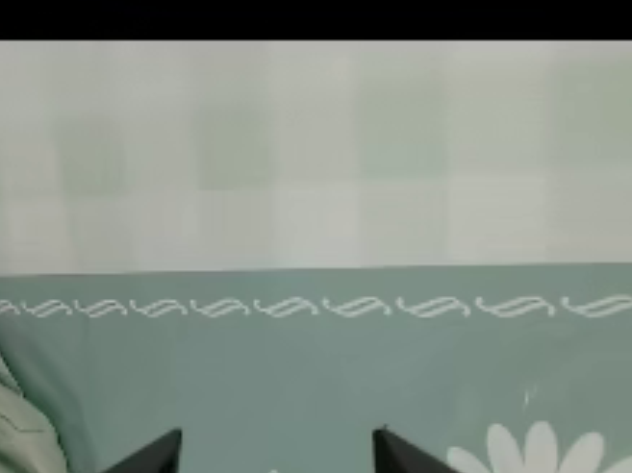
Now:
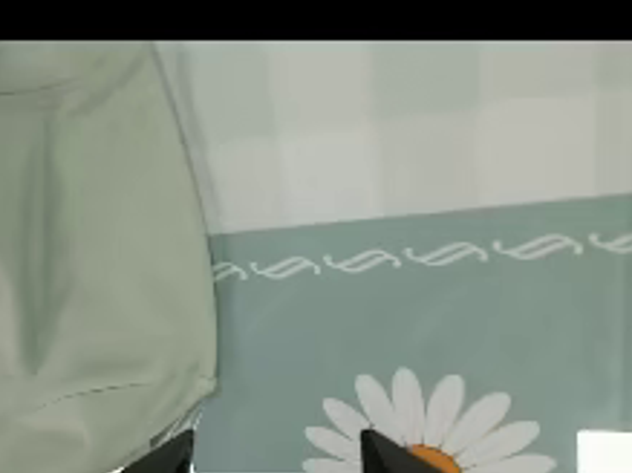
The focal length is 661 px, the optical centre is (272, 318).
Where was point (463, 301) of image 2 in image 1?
[615, 353]
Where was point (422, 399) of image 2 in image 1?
[557, 457]
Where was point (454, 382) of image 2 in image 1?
[594, 440]
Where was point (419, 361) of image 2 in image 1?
[558, 414]
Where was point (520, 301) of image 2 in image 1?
out of view
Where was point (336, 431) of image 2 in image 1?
out of view
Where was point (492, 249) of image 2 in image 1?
out of view
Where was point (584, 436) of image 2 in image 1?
out of view
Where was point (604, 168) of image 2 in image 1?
out of view
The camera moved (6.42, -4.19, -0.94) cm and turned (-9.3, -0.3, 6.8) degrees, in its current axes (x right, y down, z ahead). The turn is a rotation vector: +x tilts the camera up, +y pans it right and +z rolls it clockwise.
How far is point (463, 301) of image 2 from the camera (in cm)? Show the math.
In image 1: (615, 353)
Lens distortion: small
Without the rotation = (615, 353) rotated by (9.3, 0.3, -6.8) degrees = (618, 204)
Disparity in x = 618 - 463 = 155 px
Pixels from centre = 618 - 272 = 346 px
Depth = (focal length * move right - pixels from centre * move ahead) / disparity = (661 * 6.42 - 346 * (-0.94)) / 155 = (4243.62 - (-325.24)) / 155 = 4568.86 / 155 = 29.5 cm
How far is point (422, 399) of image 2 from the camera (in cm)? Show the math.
In image 1: (557, 457)
Lens distortion: small
Without the rotation = (557, 457) rotated by (9.3, 0.3, -6.8) degrees = (564, 314)
Disparity in x = 564 - 422 = 142 px
Pixels from centre = 564 - 272 = 292 px
Depth = (focal length * move right - pixels from centre * move ahead) / disparity = (661 * 6.42 - 292 * (-0.94)) / 142 = (4243.62 - (-274.48)) / 142 = 4518.1 / 142 = 31.8 cm
